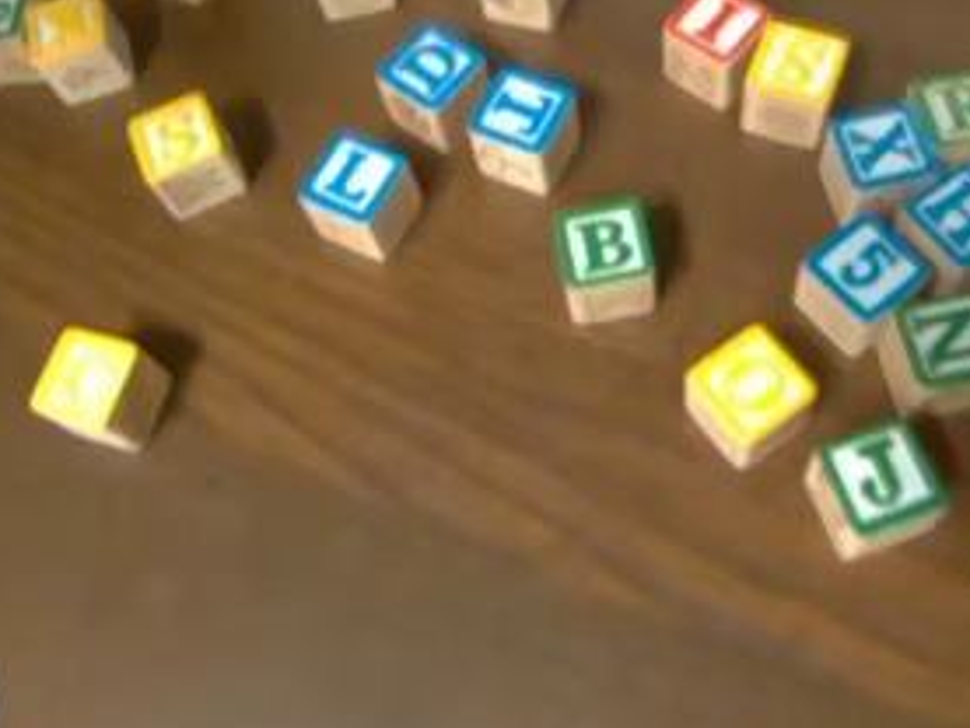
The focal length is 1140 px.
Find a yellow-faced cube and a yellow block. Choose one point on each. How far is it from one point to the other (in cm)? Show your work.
Yellow-faced cube: pixel (103, 386), depth: about 38.2 cm
Yellow block: pixel (747, 379), depth: about 35.7 cm
Offset in the image plane: about 21.2 cm
Depth offset = 38.2 - 35.7 = 2.5 cm
Straight-line distance = sqrt(offset in the image plane^2 + depth offset^2) = sqrt(21.2^2 + 2.5^2) = 21.3 cm
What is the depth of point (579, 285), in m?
0.378
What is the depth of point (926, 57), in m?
0.434
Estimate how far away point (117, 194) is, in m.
0.451
